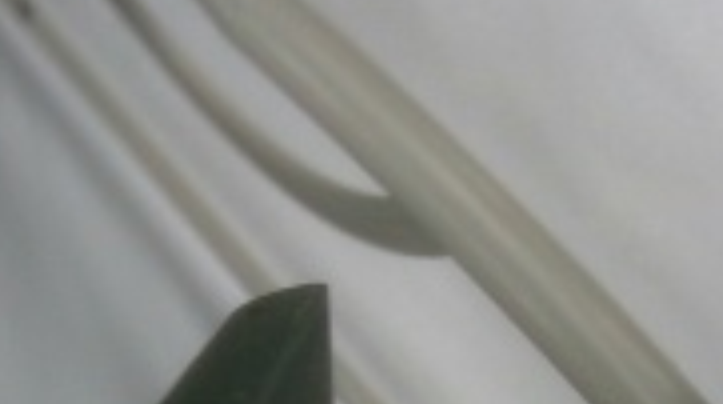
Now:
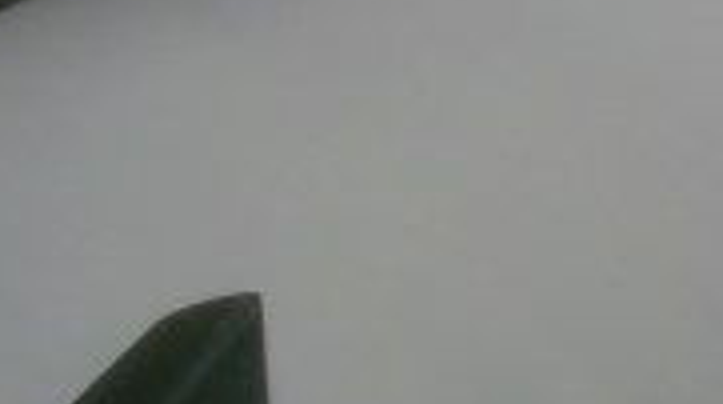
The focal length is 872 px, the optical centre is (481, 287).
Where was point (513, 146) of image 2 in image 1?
[590, 155]
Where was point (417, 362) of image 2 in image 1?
[441, 399]
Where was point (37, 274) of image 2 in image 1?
[66, 202]
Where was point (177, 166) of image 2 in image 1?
[227, 99]
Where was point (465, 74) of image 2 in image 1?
[556, 48]
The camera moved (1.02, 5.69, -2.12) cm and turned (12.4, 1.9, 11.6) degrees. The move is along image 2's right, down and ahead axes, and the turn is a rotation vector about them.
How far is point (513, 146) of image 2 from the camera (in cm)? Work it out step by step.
Match in image 1: (590, 155)
Lens distortion: small
With the camera's turn undone = (590, 155) rotated by (-12.4, -1.9, -11.6) degrees = (550, 328)
Disparity in y = 328 - 146 = 182 px
Pixels from centre = 328 - 287 = 41 px
Depth = (focal length * move down - pixels from centre * move ahead) / disparity = (872 * 5.69 - 41 * (-2.12)) / 182 = (4961.68 - (-86.92)) / 182 = 5048.6 / 182 = 27.7 cm
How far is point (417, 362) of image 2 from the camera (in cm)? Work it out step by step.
Match in image 1: (441, 399)
Lens distortion: small
With the camera's turn undone = (441, 399) rotated by (-12.4, -1.9, -11.6) degrees = (454, 608)
Disparity in y = 608 - 362 = 246 px
Pixels from centre = 608 - 287 = 321 px
Depth = (focal length * move down - pixels from centre * move ahead) / disparity = (872 * 5.69 - 321 * (-2.12)) / 246 = (4961.68 - (-680.52)) / 246 = 5642.2 / 246 = 22.9 cm
